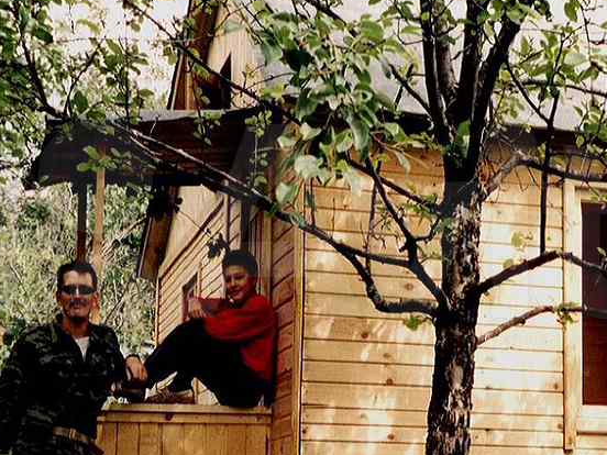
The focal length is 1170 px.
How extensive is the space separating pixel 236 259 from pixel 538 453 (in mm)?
2528

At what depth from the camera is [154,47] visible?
6617 mm

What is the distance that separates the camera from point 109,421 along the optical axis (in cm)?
768

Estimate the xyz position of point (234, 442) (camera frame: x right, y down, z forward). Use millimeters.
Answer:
(-470, 1474, 8007)

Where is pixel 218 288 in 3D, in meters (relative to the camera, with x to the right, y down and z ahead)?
(-0.81, 0.58, 11.17)

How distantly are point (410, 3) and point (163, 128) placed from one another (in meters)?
3.78

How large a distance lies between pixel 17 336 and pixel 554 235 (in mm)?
3829

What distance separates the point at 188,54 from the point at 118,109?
63.0 inches

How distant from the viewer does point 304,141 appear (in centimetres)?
389

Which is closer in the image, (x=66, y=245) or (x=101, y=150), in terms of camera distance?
(x=101, y=150)

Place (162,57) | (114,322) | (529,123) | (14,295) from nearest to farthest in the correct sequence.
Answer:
(162,57) < (529,123) < (14,295) < (114,322)

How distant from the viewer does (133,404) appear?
775 centimetres

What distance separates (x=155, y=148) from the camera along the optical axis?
8.67m

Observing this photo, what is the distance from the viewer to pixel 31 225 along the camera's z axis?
69.6 ft

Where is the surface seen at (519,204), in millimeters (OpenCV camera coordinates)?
(1562, -163, 8373)

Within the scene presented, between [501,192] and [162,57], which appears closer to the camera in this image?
[162,57]

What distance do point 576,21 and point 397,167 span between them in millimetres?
2862

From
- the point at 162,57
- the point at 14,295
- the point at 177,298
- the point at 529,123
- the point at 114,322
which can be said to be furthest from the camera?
the point at 114,322

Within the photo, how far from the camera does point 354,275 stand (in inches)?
311

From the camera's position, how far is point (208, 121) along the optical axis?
6.87 m

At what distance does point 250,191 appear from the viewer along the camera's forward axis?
572 cm

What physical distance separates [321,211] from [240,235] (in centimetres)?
223

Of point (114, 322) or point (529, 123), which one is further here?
point (114, 322)
